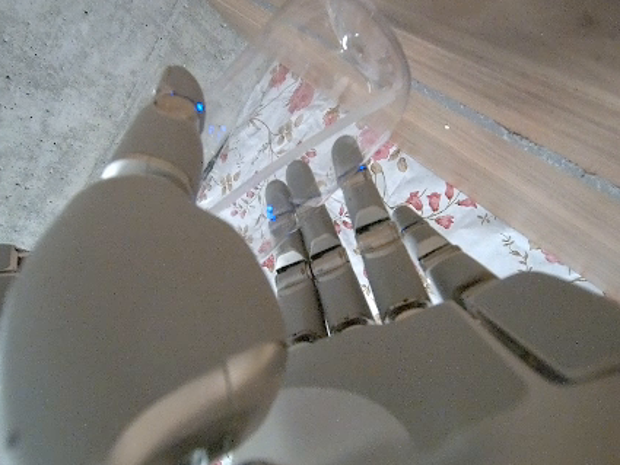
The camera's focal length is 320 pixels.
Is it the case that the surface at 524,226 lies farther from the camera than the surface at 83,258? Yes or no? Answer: Yes
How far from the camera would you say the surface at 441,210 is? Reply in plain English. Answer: 49.7 centimeters, roughly.
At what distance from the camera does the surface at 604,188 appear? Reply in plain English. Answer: Estimated at 19.9 centimeters.
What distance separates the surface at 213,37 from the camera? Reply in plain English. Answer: The camera is 70.3 centimeters from the surface at 213,37.
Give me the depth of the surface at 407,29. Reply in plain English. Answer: It's about 20.5 centimeters away.
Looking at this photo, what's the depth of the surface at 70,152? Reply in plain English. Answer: Maybe 64.5 centimeters.
